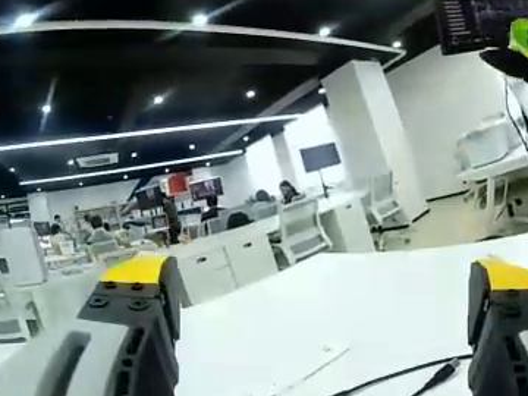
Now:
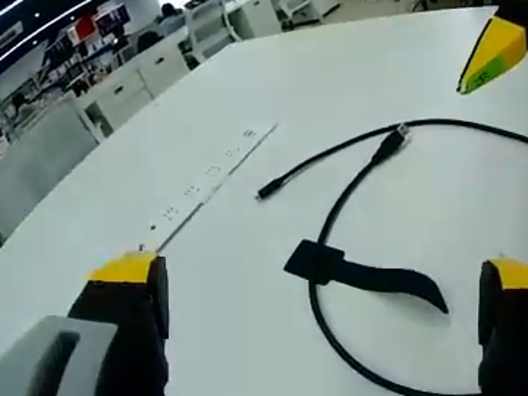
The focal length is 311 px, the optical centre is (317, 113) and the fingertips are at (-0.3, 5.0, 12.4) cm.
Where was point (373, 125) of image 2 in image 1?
[431, 357]
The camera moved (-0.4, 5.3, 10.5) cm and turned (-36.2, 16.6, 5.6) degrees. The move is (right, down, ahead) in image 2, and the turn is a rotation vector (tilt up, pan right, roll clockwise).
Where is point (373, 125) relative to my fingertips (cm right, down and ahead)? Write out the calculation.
In image 1: (431, 357)
Lens distortion: too large to triangulate
Estimated depth ≈ 37.5 cm
Right of the camera = (x − centre x) × depth ÷ focal length = (373 − 317) × 37.5 ÷ 311 = 6.8 cm
Down from the camera = (y − centre y) × depth ÷ focal length = (125 − 113) × 37.5 ÷ 311 = 1.4 cm
From the fingertips = (right, down, depth) − fingertips = (6.8, 1.4, 37.5) − (-0.3, 5.0, 12.4) = (7.1, -3.6, 25.1) cm
Between the fingers? no
